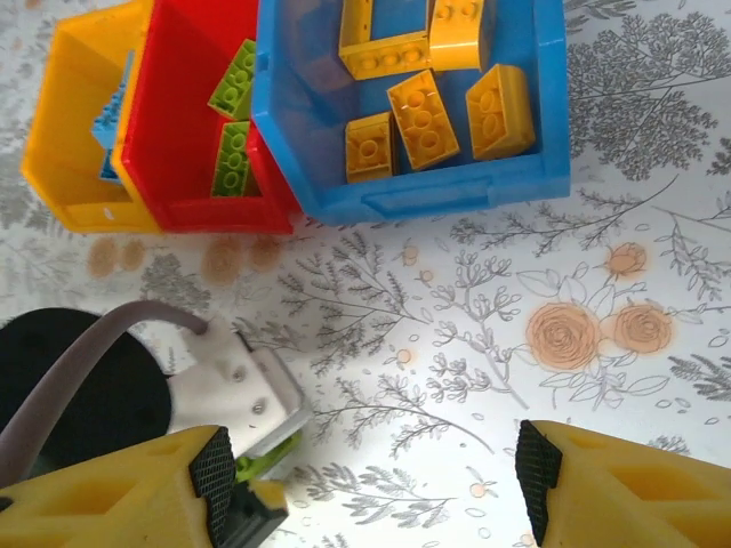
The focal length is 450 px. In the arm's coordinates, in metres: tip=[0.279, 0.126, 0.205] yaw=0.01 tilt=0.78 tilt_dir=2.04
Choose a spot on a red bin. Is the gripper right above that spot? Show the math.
Red bin: pixel (206, 212)
Where the gripper would land: (501, 404)
Error right in the image ≈ -0.195 m
Error up in the image ≈ 0.137 m
Image right, in the arm's axes = (cos(yaw), sin(yaw)) = (cos(0.01), sin(0.01)) = (1.000, 0.010)
Image up, in the arm's axes = (-sin(yaw), cos(yaw)) = (-0.010, 1.000)
Move = error right × image right + error up × image up = -0.195 × (1.000, 0.010) + 0.137 × (-0.010, 1.000) = (-0.196, 0.135) m
Target = tip + move = (0.279, 0.126) + (-0.196, 0.135) = (0.083, 0.261) m
Distance to move = √((-0.196)² + 0.135²) = 0.238 m
Lined up (within 0.02 m)? 0.238 ≥ 0.02, so no
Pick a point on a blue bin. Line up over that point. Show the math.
Blue bin: pixel (433, 201)
Where the gripper would land: (501, 404)
Error right in the image ≈ -0.024 m
Error up in the image ≈ 0.115 m
Image right, in the arm's axes = (cos(yaw), sin(yaw)) = (cos(0.01), sin(0.01)) = (1.000, 0.010)
Image up, in the arm's axes = (-sin(yaw), cos(yaw)) = (-0.010, 1.000)
Move = error right × image right + error up × image up = -0.024 × (1.000, 0.010) + 0.115 × (-0.010, 1.000) = (-0.025, 0.115) m
Target = tip + move = (0.279, 0.126) + (-0.025, 0.115) = (0.254, 0.241) m
Distance to move = √((-0.025)² + 0.115²) = 0.118 m
Already lined up (within 0.02 m)? 0.118 ≥ 0.02, so no
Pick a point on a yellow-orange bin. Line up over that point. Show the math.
Yellow-orange bin: pixel (69, 172)
Where the gripper would land: (501, 404)
Error right in the image ≈ -0.341 m
Error up in the image ≈ 0.194 m
Image right, in the arm's axes = (cos(yaw), sin(yaw)) = (cos(0.01), sin(0.01)) = (1.000, 0.010)
Image up, in the arm's axes = (-sin(yaw), cos(yaw)) = (-0.010, 1.000)
Move = error right × image right + error up × image up = -0.341 × (1.000, 0.010) + 0.194 × (-0.010, 1.000) = (-0.343, 0.191) m
Target = tip + move = (0.279, 0.126) + (-0.343, 0.191) = (-0.064, 0.317) m
Distance to move = √((-0.343)² + 0.191²) = 0.393 m
Already lined up (within 0.02 m)? 0.393 ≥ 0.02, so no
